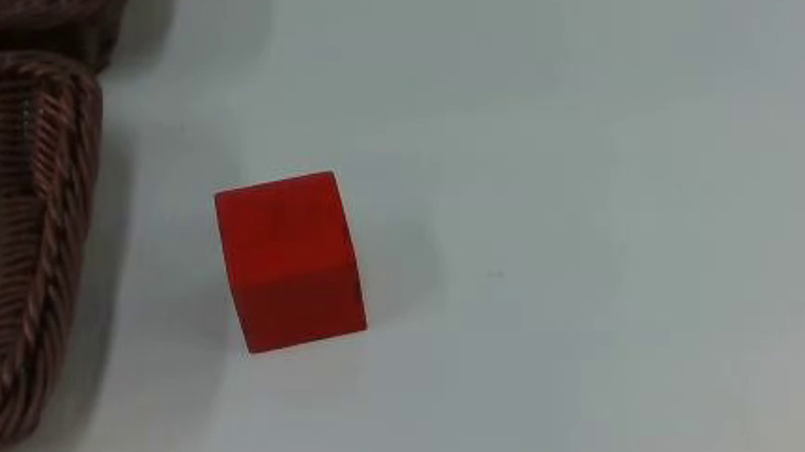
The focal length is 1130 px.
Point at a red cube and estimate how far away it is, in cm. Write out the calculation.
Position in the image: (284, 230)
Opposite edges: (274, 183), (306, 340)
Size in pixels = sqrt((306 - 274)^2 + (340 - 183)^2) = 160 px
True size: about 6.5 cm
Depth = focal length * true size / size in pixels = 1130 * 6.5 / 160 = 45.9 cm
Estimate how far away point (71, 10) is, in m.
0.498
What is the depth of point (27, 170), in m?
0.500
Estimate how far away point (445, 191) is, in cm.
51.9
